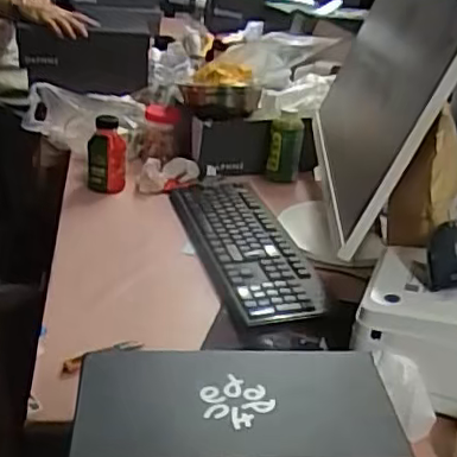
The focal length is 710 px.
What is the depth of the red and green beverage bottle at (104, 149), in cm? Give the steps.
Opposite edges: (107, 114), (107, 194)
Actual span ≈ 13.8 cm
Span in the image = 194 − 114 = 80 px
Depth = focal length × actual span ÷ span in the image = 710 × 13.8 ÷ 80 = 122.5 cm
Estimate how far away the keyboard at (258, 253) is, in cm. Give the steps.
Opposite edges: (212, 179), (289, 322)
Actual span ≈ 25.0 cm
Span in the image = √((289 − 212)² + (322 − 179)²) = 162 px
Depth = focal length × actual span ÷ span in the image = 710 × 25.0 ÷ 162 = 109.6 cm
